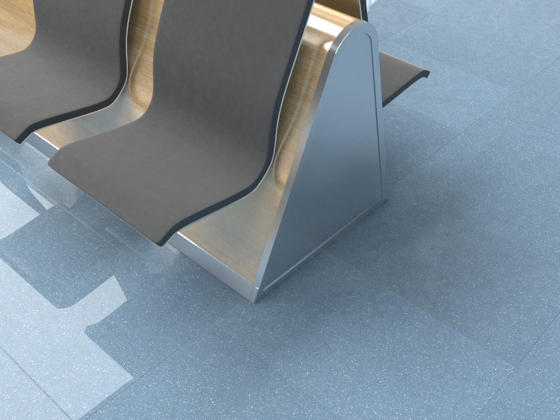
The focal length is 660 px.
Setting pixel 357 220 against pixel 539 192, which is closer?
pixel 357 220

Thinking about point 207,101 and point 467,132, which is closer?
point 207,101

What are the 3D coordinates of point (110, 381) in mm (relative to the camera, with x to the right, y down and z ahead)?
(-467, 472, 1788)

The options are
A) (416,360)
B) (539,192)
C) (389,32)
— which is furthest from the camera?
(389,32)

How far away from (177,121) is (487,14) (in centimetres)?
244

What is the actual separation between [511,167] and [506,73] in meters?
0.80

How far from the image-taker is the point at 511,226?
7.88 ft

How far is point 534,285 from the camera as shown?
2.18m

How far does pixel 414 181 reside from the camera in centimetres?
258

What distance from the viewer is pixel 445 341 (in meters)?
1.97

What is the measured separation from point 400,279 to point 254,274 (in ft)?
1.60

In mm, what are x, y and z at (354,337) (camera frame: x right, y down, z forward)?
(221, 378, 1964)

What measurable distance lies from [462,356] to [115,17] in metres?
1.48

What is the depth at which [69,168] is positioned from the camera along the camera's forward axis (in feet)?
6.12

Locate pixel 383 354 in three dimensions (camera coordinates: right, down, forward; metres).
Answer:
(0.30, 0.42, 1.92)

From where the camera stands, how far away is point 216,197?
5.93 feet

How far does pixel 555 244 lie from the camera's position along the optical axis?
234cm

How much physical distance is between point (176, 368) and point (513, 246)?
4.07ft

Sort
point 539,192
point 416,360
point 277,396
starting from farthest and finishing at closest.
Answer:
point 539,192 → point 416,360 → point 277,396

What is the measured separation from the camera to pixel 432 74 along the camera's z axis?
10.7ft

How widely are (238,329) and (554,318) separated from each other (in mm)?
975

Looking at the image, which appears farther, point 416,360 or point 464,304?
point 464,304

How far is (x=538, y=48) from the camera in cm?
352
